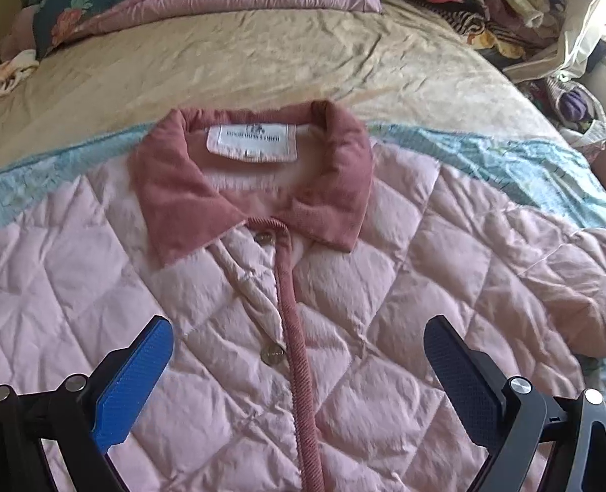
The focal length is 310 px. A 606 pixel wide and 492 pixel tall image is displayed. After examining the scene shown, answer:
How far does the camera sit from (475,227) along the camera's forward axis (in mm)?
254

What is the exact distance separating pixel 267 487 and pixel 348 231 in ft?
0.638

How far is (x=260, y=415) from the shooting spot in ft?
0.546

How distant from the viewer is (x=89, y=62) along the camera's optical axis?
1.659 ft

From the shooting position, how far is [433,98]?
45.3 cm

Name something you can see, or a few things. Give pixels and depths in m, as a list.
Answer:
- bed (246, 63): 0.466 m
- pink quilted jacket (207, 317): 0.200 m

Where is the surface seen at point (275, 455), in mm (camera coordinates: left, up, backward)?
(16, -124, -151)

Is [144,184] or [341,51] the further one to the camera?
[341,51]

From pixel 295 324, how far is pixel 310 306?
1.7 centimetres

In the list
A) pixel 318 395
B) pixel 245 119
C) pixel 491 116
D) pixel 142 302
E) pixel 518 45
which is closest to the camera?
pixel 318 395

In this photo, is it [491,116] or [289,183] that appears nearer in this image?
[289,183]

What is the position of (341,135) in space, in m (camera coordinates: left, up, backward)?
(-0.038, 0.109, -0.288)

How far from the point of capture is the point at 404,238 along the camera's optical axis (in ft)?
0.808

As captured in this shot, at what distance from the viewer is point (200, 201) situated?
0.239 m

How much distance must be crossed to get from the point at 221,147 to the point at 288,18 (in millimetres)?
631

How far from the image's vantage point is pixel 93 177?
25.2cm

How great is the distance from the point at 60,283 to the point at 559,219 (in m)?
0.527

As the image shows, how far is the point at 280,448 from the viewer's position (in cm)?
15.4
